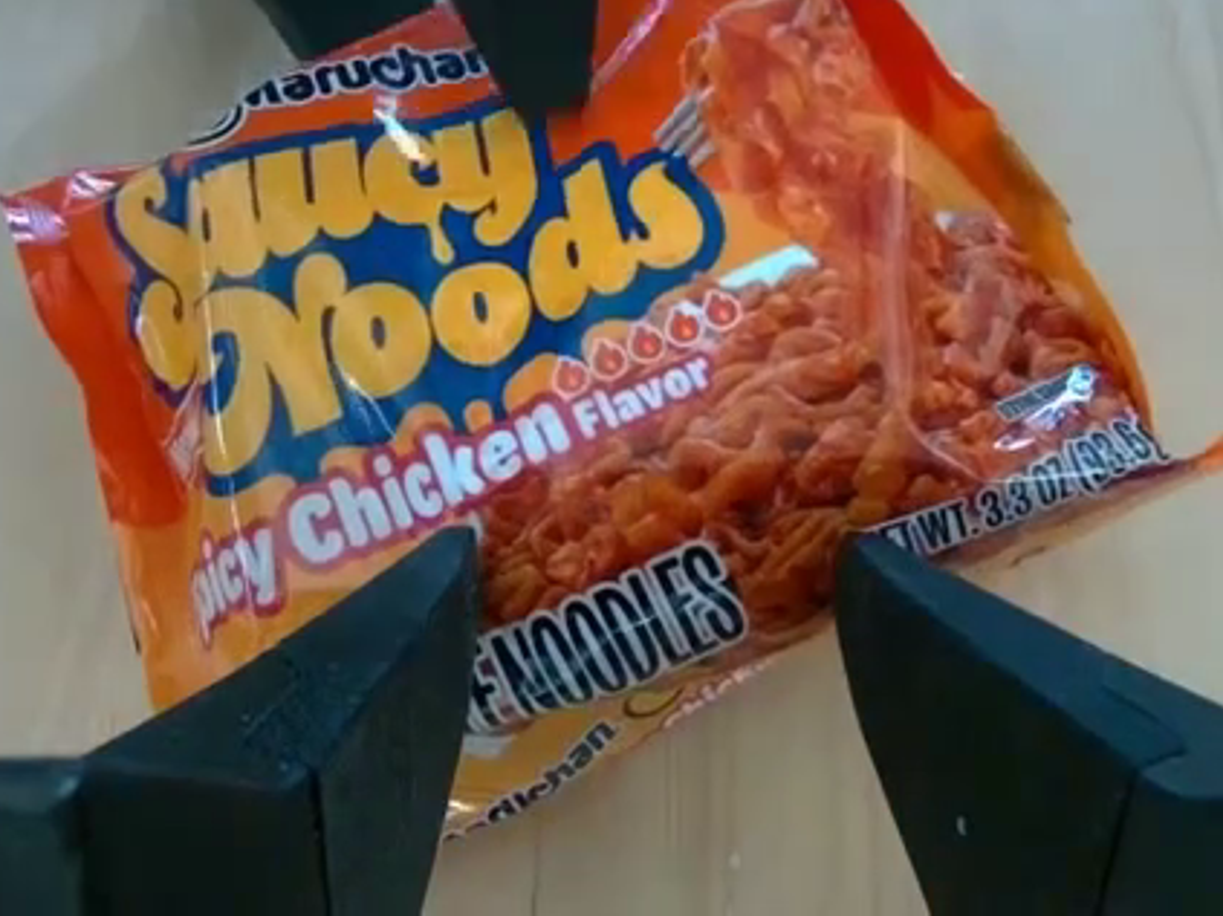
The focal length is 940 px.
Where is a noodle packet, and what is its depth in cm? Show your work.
Location: (669, 333)
Edge pixels: (123, 567), (1024, 162)
Apparent size = sqrt((1024 - 123)^2 + (567 - 162)^2) = 988 px
Physical size: about 12.7 cm
Depth = focal length * physical size / apparent size = 940 * 12.7 / 988 = 12.1 cm
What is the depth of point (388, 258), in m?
0.117
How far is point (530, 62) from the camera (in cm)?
11.7
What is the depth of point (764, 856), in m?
0.121
